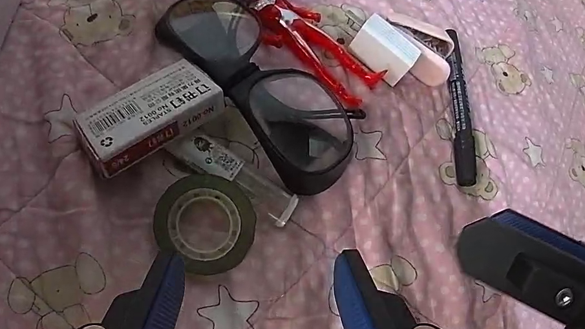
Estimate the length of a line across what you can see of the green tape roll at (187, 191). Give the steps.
Physical size ≈ 4.9 cm
Edges: (166, 189), (245, 256)
Size in the image = √((245 − 166)² + (256 − 189)²) = 104 px
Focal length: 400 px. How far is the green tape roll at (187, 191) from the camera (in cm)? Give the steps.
Distance from the camera = focal length × physical size / size in the image = 400 × 4.9 / 104 = 18.8 cm
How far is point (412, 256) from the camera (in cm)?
21.4
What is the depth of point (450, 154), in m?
0.253
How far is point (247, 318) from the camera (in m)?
0.180
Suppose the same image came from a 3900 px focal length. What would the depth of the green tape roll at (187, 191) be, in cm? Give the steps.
Distance from the camera = focal length × physical size / size in the image = 3900 × 4.9 / 104 = 183.8 cm
